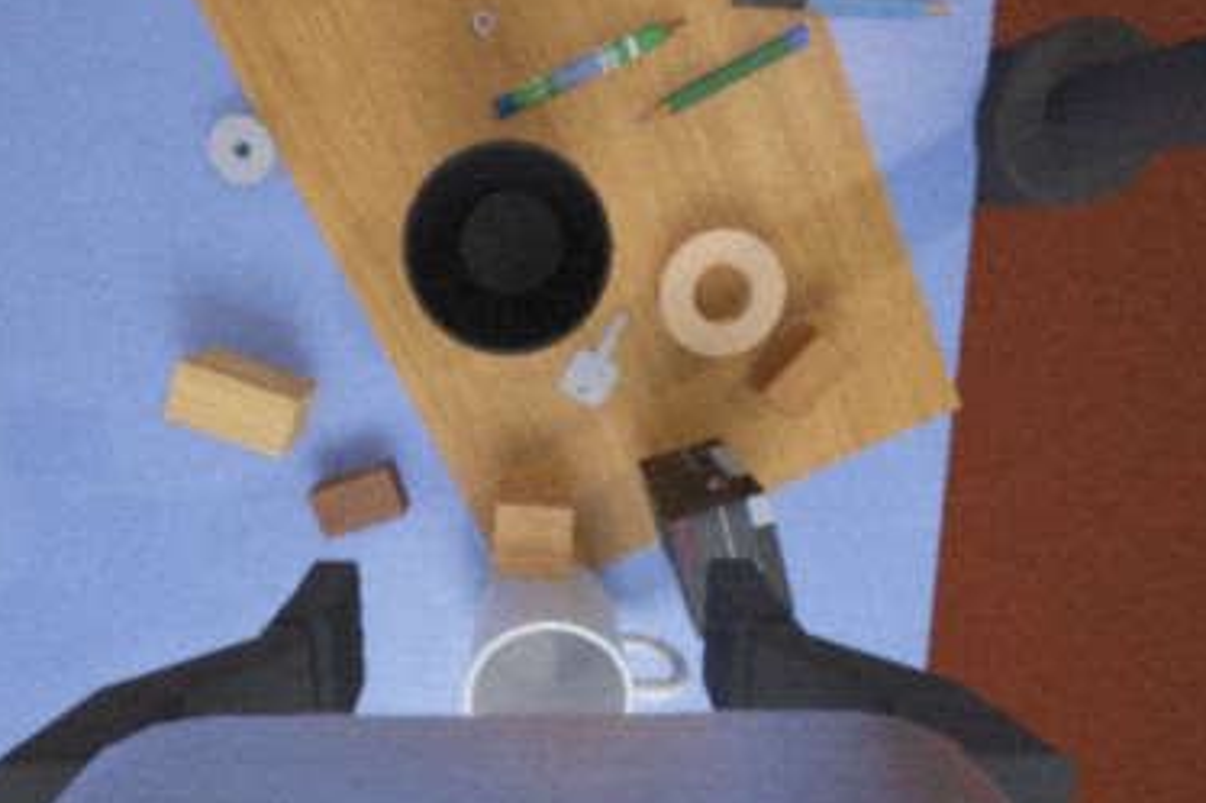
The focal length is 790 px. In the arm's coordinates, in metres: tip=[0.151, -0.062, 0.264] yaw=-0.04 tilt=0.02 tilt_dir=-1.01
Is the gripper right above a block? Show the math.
Block: pixel (533, 530)
Going straight down, the gripper lands at: (528, 356)
Error right in the picture ≈ 0.002 m
Error up in the picture ≈ -0.085 m
Picture right, in the arm's axes = (cos(yaw), sin(yaw)) = (cos(-0.04), sin(-0.04)) = (0.999, -0.040)
Picture up, in the arm's axes = (-sin(yaw), cos(yaw)) = (0.040, 0.999)
Move = error right × picture right + error up × picture up = 0.002 × (0.999, -0.040) + (-0.085) × (0.040, 0.999) = (-0.001, -0.085) m
Goal = tip + move = (0.151, -0.062) + (-0.001, -0.085) = (0.150, -0.147) m
Length of the move = √((-0.001)² + (-0.085)²) = 0.085 m
Lined up (within 0.02 m)? 0.085 ≥ 0.02, so no
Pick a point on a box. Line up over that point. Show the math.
Box: pixel (711, 520)
Going straight down, the gripper lands at: (528, 356)
Error right in the picture ≈ 0.082 m
Error up in the picture ≈ -0.059 m
Picture right, in the arm's axes = (cos(yaw), sin(yaw)) = (cos(-0.04), sin(-0.04)) = (0.999, -0.040)
Picture up, in the arm's axes = (-sin(yaw), cos(yaw)) = (0.040, 0.999)
Move = error right × picture right + error up × picture up = 0.082 × (0.999, -0.040) + (-0.059) × (0.040, 0.999) = (0.080, -0.062) m
Goal = tip + move = (0.151, -0.062) + (0.080, -0.062) = (0.231, -0.124) m
Length of the move = √(0.080² + (-0.062)²) = 0.101 m
Already lined up (within 0.02 m)? 0.101 ≥ 0.02, so no
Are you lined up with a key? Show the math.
Key: pixel (594, 369)
Going straight down, the gripper lands at: (528, 356)
Error right in the picture ≈ 0.036 m
Error up in the picture ≈ -0.006 m
Picture right, in the arm's axes = (cos(yaw), sin(yaw)) = (cos(-0.04), sin(-0.04)) = (0.999, -0.040)
Picture up, in the arm's axes = (-sin(yaw), cos(yaw)) = (0.040, 0.999)
Move = error right × picture right + error up × picture up = 0.036 × (0.999, -0.040) + (-0.006) × (0.040, 0.999) = (0.036, -0.007) m
Goal = tip + move = (0.151, -0.062) + (0.036, -0.007) = (0.187, -0.069) m
Length of the move = √(0.036² + (-0.007)²) = 0.037 m
Lined up (within 0.02 m)? 0.037 ≥ 0.02, so no
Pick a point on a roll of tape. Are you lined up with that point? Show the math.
Roll of tape: pixel (752, 304)
Going straight down, the gripper lands at: (528, 356)
Error right in the picture ≈ 0.117 m
Error up in the picture ≈ 0.031 m
Picture right, in the arm's axes = (cos(yaw), sin(yaw)) = (cos(-0.04), sin(-0.04)) = (0.999, -0.040)
Picture up, in the arm's axes = (-sin(yaw), cos(yaw)) = (0.040, 0.999)
Move = error right × picture right + error up × picture up = 0.117 × (0.999, -0.040) + 0.031 × (0.040, 0.999) = (0.118, 0.026) m
Goal = tip + move = (0.151, -0.062) + (0.118, 0.026) = (0.269, -0.036) m
Length of the move = √(0.118² + 0.026²) = 0.121 m
Lined up (within 0.02 m)? 0.121 ≥ 0.02, so no
